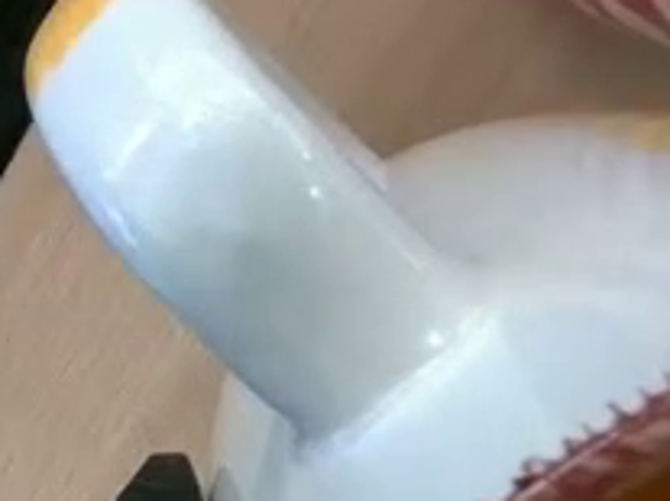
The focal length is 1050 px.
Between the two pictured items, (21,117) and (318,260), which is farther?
(21,117)

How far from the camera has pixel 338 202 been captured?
0.071 metres

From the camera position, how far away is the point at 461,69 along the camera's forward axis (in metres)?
0.169

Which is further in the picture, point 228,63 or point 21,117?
point 21,117

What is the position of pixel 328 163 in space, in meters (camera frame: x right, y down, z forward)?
(-0.001, -0.006, 0.071)

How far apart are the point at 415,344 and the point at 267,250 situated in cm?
1.3

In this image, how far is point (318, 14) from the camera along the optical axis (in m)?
0.165

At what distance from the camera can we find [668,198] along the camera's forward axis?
8.4 cm

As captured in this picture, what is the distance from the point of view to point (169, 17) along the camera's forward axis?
7.1 cm

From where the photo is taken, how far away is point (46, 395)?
0.567ft

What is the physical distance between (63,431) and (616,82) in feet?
0.343

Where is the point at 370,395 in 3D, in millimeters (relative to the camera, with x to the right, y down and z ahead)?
(2, 10, 73)

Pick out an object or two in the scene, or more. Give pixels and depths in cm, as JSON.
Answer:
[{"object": "handle", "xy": [224, 189], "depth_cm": 6.8}]

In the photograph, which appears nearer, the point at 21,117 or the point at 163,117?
the point at 163,117

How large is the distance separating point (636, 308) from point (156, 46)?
35mm

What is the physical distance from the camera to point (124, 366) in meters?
0.174

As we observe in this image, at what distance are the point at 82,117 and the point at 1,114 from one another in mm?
112

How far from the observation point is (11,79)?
17.3 centimetres
